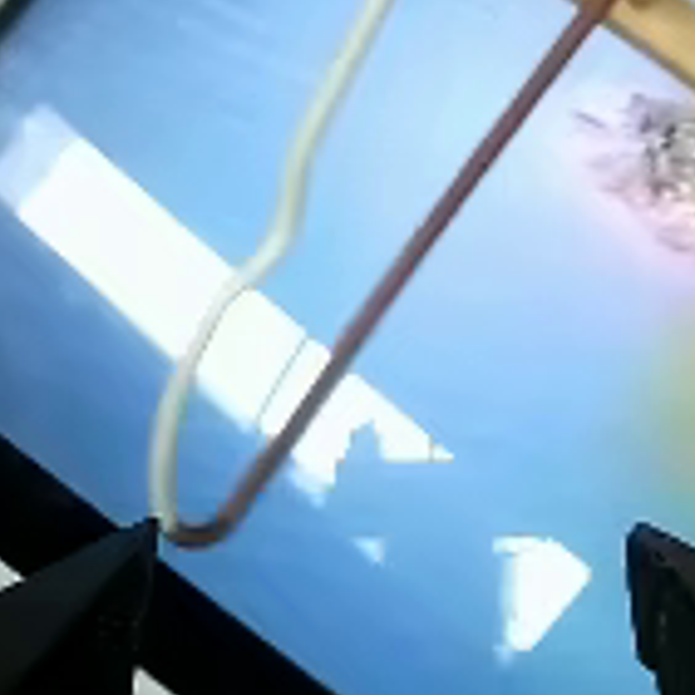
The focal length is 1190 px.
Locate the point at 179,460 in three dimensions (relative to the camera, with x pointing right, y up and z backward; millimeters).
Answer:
(-54, -37, -384)

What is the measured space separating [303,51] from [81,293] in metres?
0.106

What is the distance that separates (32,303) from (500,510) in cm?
16.5

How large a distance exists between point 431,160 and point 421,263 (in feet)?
0.108

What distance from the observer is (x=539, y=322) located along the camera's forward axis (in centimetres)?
37.1

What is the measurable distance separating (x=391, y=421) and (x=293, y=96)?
109mm

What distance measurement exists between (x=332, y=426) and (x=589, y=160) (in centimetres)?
11.7

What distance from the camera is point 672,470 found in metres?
0.364

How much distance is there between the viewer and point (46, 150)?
0.388 meters

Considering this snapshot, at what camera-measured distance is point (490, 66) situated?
373 millimetres

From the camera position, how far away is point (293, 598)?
0.378 metres

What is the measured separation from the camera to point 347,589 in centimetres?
37.6

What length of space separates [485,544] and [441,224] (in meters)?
0.102

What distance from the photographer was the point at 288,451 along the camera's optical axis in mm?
380

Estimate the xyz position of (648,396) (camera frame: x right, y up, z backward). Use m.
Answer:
(0.093, -0.015, -0.366)

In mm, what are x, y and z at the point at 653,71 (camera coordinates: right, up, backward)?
(95, 86, -367)

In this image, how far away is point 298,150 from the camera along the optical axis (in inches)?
14.88

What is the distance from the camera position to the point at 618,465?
0.366 meters
